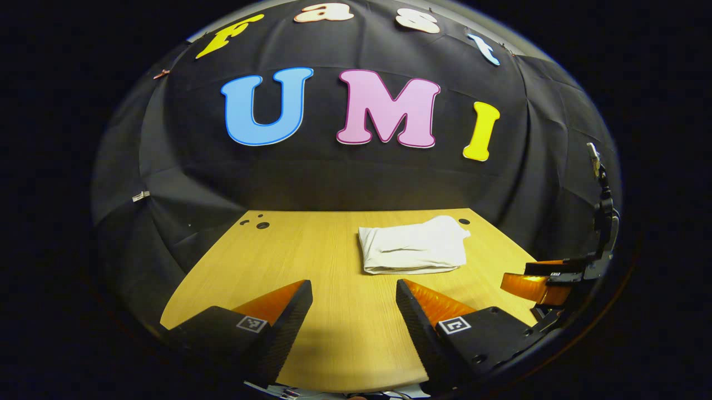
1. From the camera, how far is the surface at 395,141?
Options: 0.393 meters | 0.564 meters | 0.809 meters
0.564 meters
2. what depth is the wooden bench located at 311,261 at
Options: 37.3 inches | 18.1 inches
18.1 inches
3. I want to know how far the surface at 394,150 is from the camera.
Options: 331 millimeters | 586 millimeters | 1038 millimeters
586 millimeters
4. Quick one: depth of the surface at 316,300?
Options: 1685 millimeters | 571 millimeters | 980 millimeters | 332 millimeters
332 millimeters
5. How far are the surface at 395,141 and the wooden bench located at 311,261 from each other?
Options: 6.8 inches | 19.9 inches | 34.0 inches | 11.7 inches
19.9 inches
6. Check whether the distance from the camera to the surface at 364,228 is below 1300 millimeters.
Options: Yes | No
Yes
